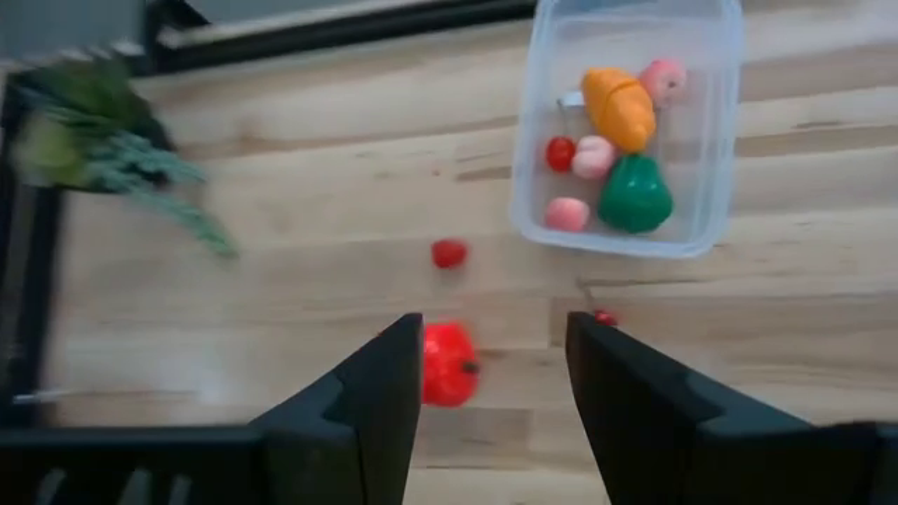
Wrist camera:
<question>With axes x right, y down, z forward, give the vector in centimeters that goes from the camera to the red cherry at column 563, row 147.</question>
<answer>(7.8, -7.8, 33.8)</answer>
